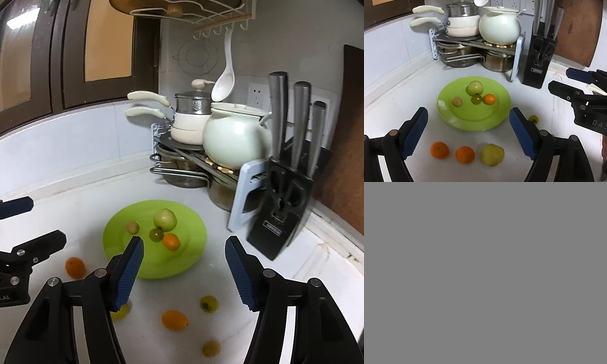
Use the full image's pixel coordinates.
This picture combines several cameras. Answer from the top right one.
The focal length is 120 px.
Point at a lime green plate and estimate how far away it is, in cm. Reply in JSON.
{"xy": [469, 119], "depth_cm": 30.8}
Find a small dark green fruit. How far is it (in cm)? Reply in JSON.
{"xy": [476, 99], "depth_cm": 34.5}
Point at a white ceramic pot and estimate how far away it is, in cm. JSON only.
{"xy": [499, 26], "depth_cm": 34.6}
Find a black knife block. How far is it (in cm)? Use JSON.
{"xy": [538, 59], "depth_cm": 35.4}
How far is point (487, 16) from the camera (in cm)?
35.7
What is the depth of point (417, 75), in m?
0.497
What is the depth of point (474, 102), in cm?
34.8
